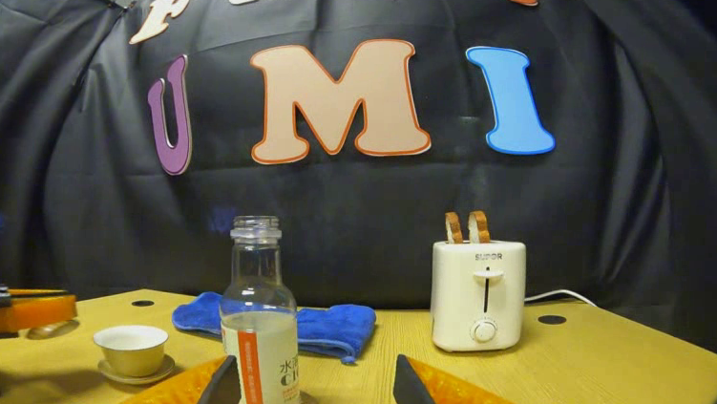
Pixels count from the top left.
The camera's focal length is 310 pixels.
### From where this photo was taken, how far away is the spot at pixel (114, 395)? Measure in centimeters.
18.1

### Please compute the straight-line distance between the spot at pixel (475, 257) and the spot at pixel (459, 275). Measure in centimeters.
3.7

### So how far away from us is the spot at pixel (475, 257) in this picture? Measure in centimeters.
39.6

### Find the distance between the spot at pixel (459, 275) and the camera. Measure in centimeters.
40.2

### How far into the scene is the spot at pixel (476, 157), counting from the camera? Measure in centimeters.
62.3

